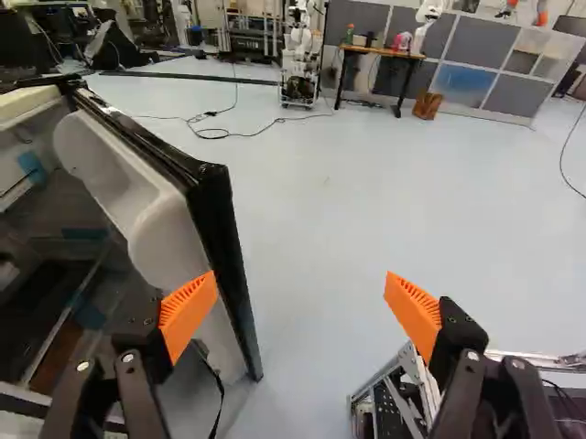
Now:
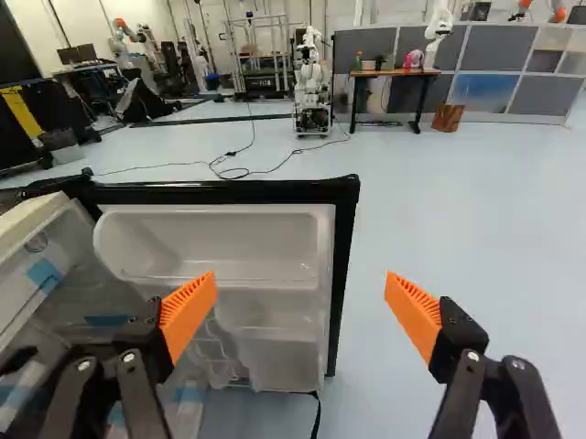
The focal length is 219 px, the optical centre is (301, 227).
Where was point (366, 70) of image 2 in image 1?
[356, 46]
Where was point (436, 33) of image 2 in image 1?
[425, 17]
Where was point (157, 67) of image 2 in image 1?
[134, 11]
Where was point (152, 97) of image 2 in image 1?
[126, 44]
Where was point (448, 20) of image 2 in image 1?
[438, 5]
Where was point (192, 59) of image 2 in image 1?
[174, 9]
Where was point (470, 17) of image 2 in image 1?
[460, 7]
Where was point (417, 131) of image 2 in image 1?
[398, 115]
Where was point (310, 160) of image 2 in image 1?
[293, 131]
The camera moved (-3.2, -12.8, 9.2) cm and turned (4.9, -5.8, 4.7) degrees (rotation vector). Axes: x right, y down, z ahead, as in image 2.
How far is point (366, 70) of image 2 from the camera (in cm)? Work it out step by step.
Same point in image 1: (356, 46)
Lens distortion: small
Corrected for the turn = (356, 46) rotated by (-4.9, 5.8, -4.7) degrees = (362, 67)
Parallax in x = 362 - 366 = -4 px, too small to triangulate
Depth by eye ~ 281.1 cm
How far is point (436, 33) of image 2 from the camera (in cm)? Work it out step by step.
Same point in image 1: (425, 17)
Lens distortion: too large to triangulate
Depth by eye ~ 218.6 cm
